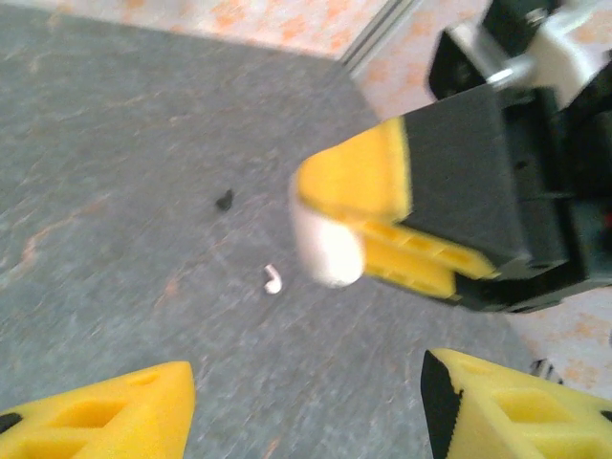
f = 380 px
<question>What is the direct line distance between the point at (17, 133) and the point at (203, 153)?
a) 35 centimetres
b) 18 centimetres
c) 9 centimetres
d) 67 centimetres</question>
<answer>b</answer>
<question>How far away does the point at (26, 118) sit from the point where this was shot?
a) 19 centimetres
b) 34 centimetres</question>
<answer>b</answer>
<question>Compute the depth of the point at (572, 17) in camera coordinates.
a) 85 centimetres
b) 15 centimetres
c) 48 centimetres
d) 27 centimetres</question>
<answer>b</answer>
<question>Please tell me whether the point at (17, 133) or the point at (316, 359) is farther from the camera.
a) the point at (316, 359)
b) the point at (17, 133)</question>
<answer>a</answer>
